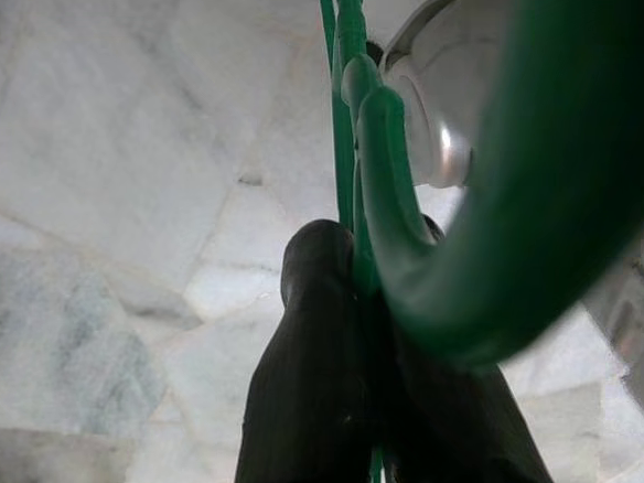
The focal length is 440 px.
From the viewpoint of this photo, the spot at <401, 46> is 0.246 m away.
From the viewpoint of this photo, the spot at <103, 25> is 0.563 m away.
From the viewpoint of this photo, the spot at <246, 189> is 0.621 m away.
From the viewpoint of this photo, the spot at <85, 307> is 0.688 m away.
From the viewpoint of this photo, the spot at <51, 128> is 0.606 m away.
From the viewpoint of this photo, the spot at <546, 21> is 0.073 m away.
